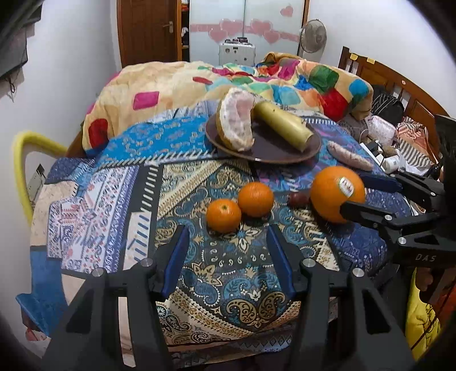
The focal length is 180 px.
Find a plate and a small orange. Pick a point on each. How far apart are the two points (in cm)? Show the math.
Plate: pixel (270, 148), depth ≈ 25.9 cm
Small orange: pixel (255, 197), depth ≈ 16.8 cm
Difference across the image ≈ 7.6 cm
Depth difference = 25.9 − 16.8 = 9.1 cm
Distance = √(difference across the image² + depth difference²) = √(7.6² + 9.1²) = 11.9 cm
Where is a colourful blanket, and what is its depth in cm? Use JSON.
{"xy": [144, 90], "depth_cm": 51.0}
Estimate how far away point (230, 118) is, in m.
0.226
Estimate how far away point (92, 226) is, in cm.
16.0
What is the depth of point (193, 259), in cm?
14.8
